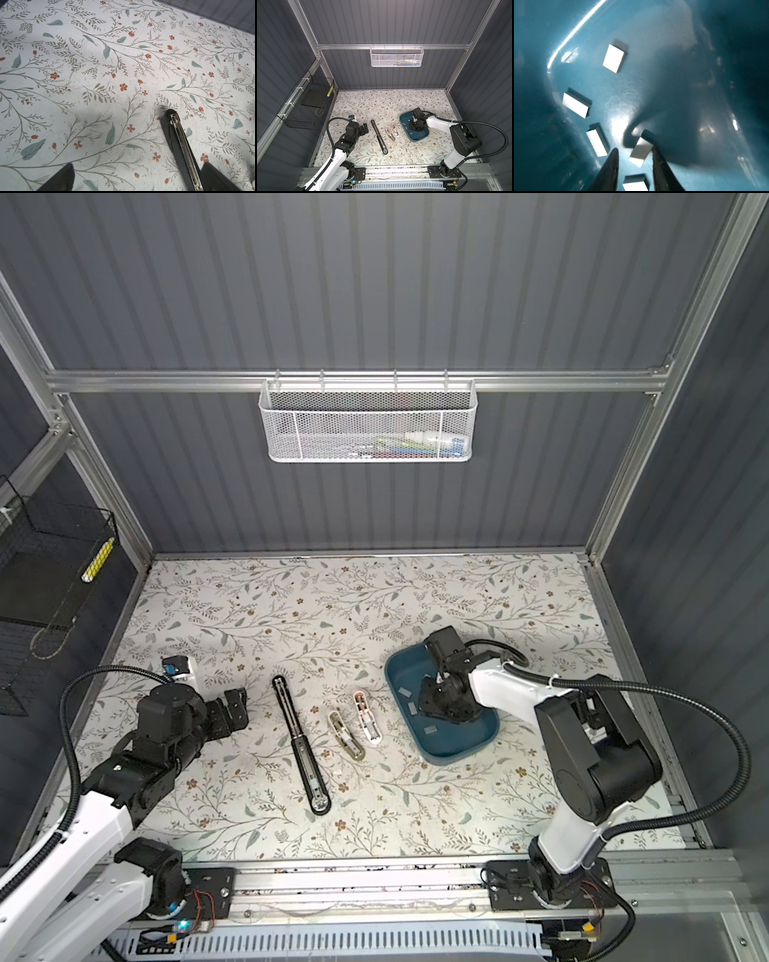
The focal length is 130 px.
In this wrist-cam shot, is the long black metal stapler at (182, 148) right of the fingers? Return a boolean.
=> True
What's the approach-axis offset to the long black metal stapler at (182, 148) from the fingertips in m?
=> 0.088 meters.
